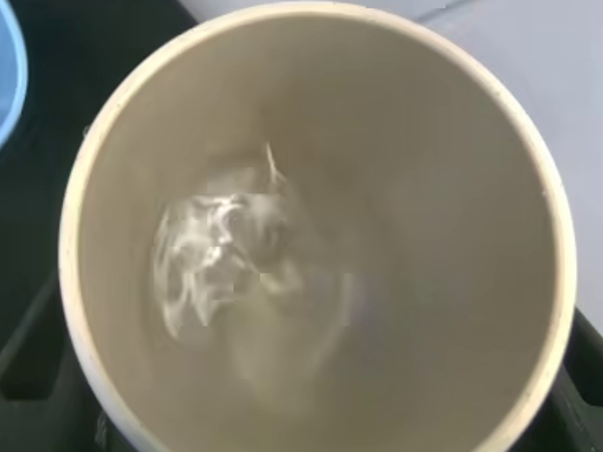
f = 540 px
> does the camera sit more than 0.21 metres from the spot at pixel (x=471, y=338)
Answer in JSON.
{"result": false}
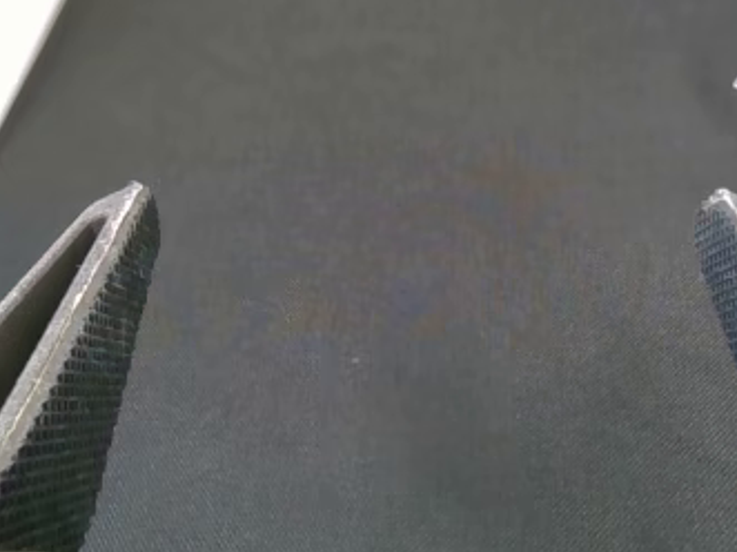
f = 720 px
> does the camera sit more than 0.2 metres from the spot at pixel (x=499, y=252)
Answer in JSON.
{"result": true}
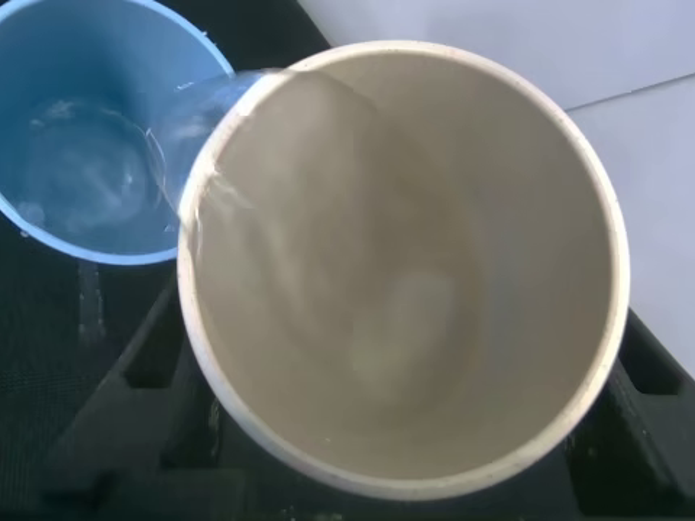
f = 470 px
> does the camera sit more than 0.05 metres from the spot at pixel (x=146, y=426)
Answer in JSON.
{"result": true}
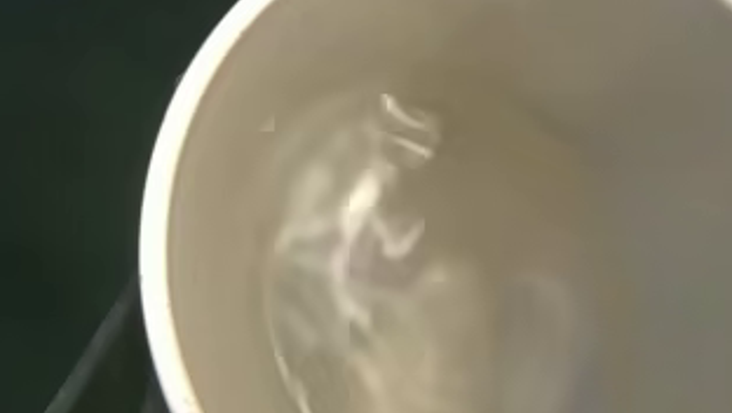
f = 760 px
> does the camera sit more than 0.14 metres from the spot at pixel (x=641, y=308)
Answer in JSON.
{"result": false}
